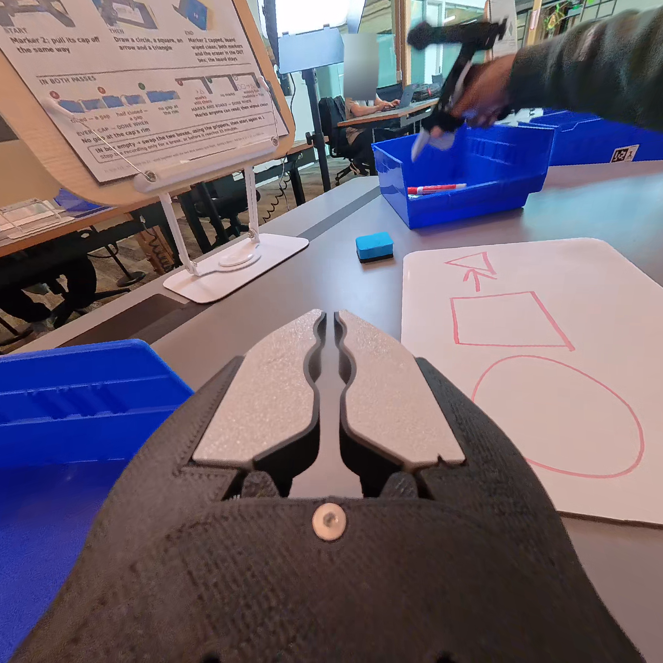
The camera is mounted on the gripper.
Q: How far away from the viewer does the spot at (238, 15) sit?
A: 15.1 in
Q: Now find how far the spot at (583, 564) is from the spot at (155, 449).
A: 7.4 in
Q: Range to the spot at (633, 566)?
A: 4.9 in
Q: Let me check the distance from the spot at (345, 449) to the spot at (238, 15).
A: 22.7 in
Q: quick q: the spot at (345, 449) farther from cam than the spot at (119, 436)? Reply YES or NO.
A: NO
